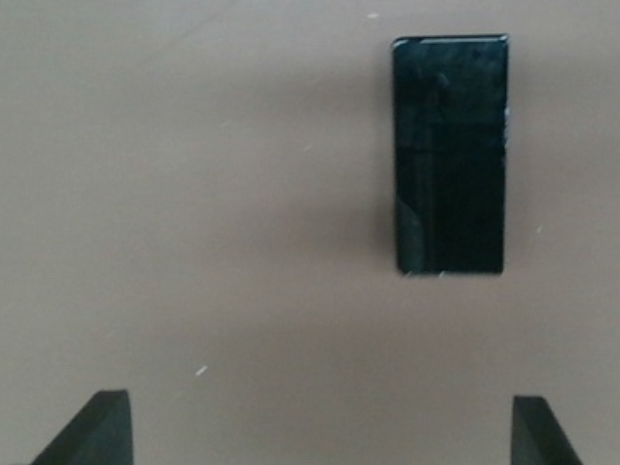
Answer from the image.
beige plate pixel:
No beige plate visible.
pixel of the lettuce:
Not in frame.
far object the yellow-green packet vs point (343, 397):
Not in frame.
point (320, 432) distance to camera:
49.3 cm.
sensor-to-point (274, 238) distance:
44.1 cm.
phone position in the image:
(450, 153)
